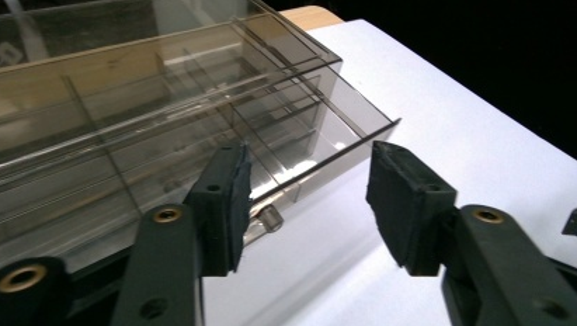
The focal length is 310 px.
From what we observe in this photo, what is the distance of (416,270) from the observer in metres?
0.084

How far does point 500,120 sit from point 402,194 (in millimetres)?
367

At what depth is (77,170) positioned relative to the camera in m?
0.137

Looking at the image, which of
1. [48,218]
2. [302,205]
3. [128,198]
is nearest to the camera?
[48,218]

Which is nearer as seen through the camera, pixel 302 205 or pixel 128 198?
pixel 128 198

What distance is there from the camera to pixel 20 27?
0.186 meters

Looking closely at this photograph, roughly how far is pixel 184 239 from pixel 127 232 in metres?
0.145

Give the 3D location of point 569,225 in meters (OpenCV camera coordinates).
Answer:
(0.207, 0.046, 0.222)

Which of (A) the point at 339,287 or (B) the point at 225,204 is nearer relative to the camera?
(B) the point at 225,204

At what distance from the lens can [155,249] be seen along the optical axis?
63mm

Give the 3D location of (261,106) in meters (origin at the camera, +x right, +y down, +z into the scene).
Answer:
(-0.016, -0.035, 0.188)

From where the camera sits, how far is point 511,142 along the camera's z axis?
1.130 ft

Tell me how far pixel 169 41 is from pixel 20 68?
97 mm

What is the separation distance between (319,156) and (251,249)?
0.104m

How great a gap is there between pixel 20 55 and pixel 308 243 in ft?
0.744

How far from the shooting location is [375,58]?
41.4 centimetres

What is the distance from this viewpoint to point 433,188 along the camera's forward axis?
0.260 ft

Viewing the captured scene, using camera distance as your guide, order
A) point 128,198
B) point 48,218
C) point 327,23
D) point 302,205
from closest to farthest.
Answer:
point 48,218 < point 128,198 < point 302,205 < point 327,23

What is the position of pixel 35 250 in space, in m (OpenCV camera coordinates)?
(-0.126, 0.044, 0.152)

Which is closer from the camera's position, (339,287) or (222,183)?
(222,183)

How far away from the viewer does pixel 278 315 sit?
0.195 m

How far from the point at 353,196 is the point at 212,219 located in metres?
0.203

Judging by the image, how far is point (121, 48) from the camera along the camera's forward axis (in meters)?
0.224
